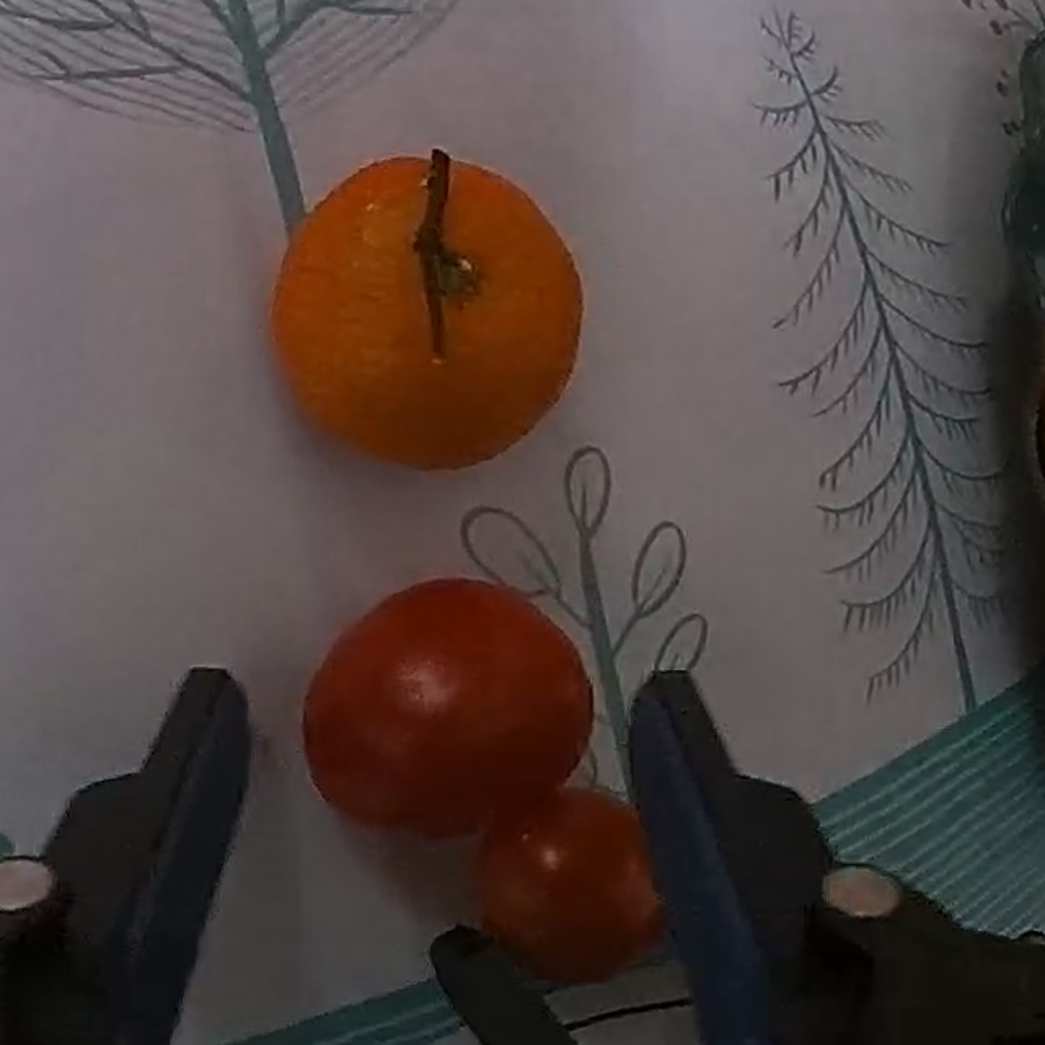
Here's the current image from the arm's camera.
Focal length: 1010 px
In this image, is the red tomato at pixel (x=444, y=711) narrower than 8 centimeters? (yes/no)
yes
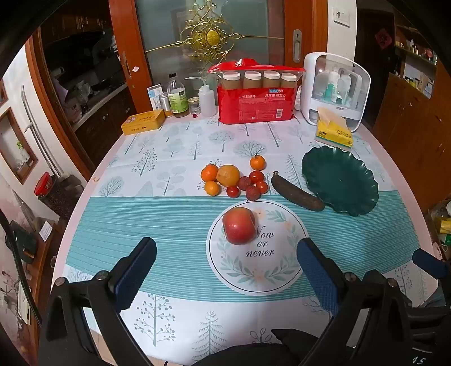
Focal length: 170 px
In this image, is the red apple at pixel (x=238, y=220) narrower than 8 centimeters? (yes/no)
yes
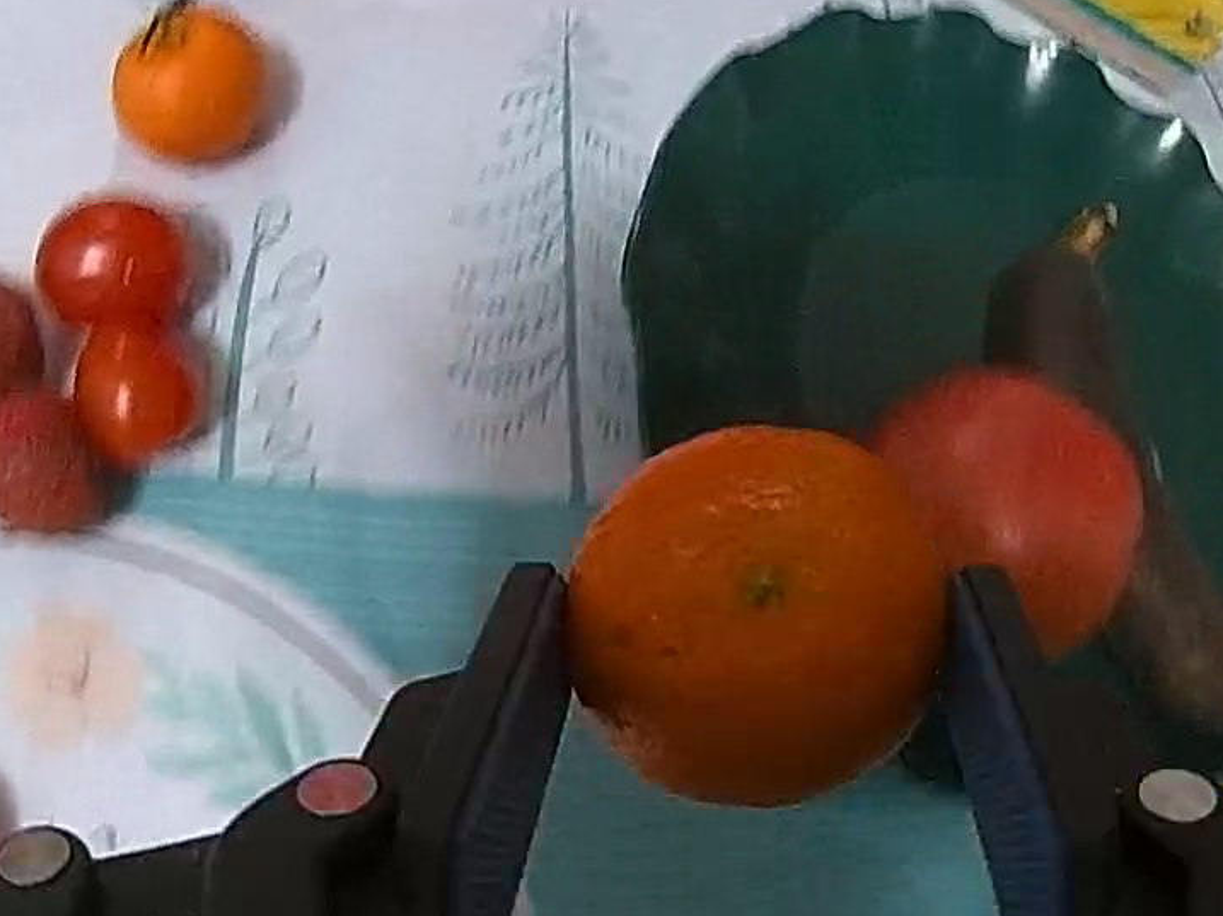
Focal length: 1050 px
In this image, is the small orange at pixel (x=761, y=585) narrower than 10 centimeters? (yes/no)
yes
